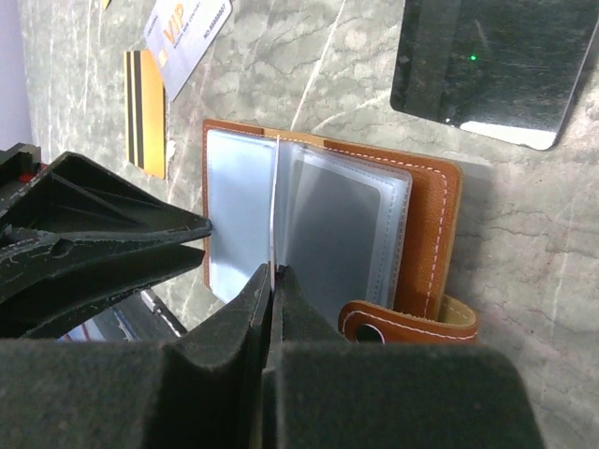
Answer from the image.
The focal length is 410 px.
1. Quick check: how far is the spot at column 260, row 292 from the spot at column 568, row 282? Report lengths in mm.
83
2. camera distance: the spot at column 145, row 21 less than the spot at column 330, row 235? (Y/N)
N
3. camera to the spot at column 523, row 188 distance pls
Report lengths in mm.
114
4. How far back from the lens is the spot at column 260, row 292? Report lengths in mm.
112
